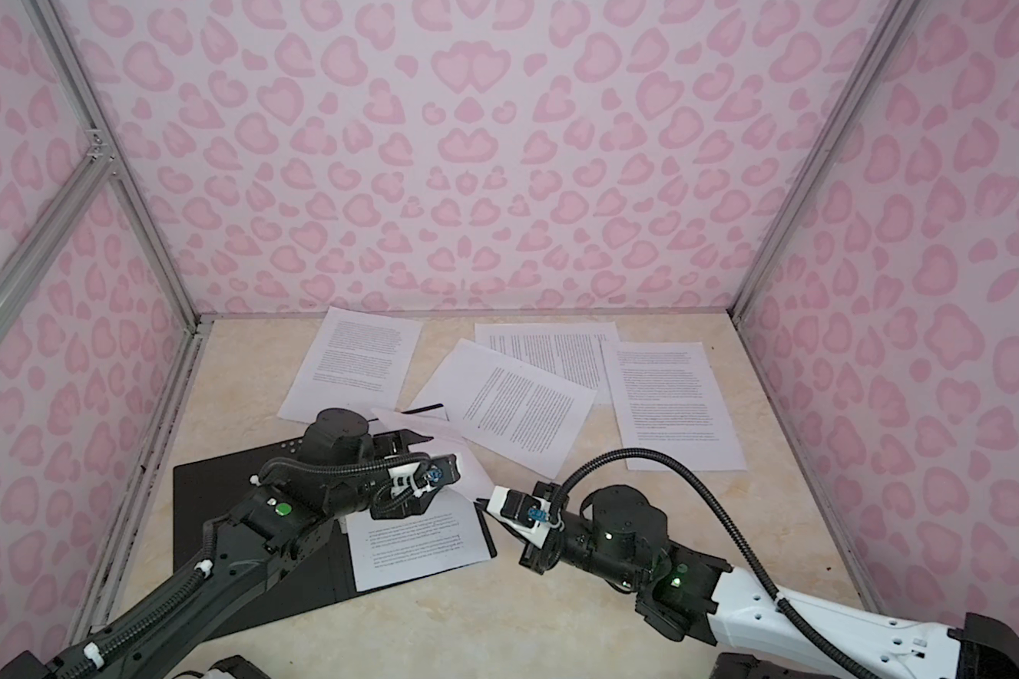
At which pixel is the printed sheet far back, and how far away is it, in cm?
(590, 348), 117.5 cm
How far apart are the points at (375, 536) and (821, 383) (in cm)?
83.6
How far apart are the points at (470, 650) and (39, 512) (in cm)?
64.6
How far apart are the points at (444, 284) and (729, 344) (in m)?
0.604
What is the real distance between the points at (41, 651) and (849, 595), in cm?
118.5
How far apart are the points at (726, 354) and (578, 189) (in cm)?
46.3
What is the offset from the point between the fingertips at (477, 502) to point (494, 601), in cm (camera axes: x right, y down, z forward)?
3.4, 17.7, 12.5
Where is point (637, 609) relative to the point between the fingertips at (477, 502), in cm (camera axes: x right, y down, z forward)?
16.0, 8.2, -12.6
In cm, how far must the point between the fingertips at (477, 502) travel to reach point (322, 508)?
22.1
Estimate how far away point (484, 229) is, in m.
1.113
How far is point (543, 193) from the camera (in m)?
1.057
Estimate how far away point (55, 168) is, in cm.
85.6
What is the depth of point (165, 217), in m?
1.078
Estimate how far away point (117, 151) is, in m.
0.959
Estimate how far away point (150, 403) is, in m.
1.131
